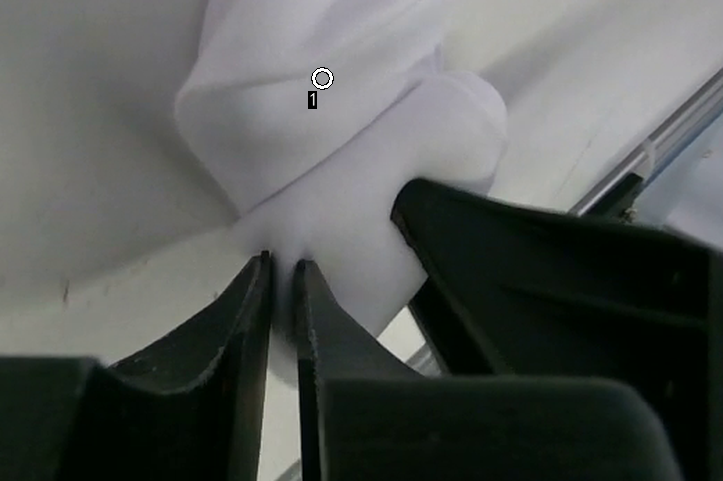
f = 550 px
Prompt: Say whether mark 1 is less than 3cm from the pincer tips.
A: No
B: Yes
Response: A

